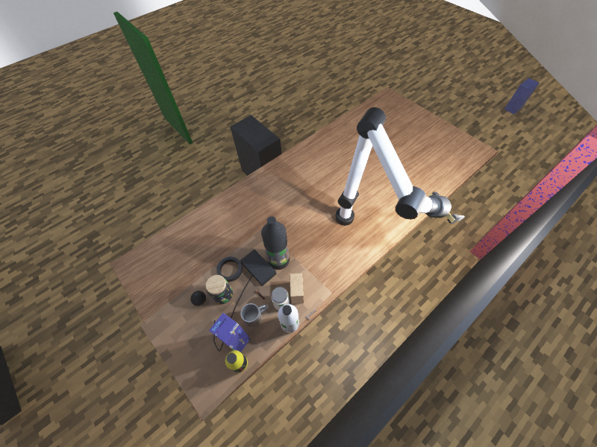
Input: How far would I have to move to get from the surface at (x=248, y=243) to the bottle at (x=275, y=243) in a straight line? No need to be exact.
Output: 291 millimeters
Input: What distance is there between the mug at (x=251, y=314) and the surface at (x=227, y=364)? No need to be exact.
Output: 213 millimeters
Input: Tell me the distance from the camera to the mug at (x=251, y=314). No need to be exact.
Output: 1147 millimeters
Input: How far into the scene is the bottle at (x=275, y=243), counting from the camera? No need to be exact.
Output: 1054 millimeters
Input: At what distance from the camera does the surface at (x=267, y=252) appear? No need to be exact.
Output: 1141 millimeters
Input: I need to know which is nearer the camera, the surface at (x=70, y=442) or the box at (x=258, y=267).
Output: The box at (x=258, y=267)
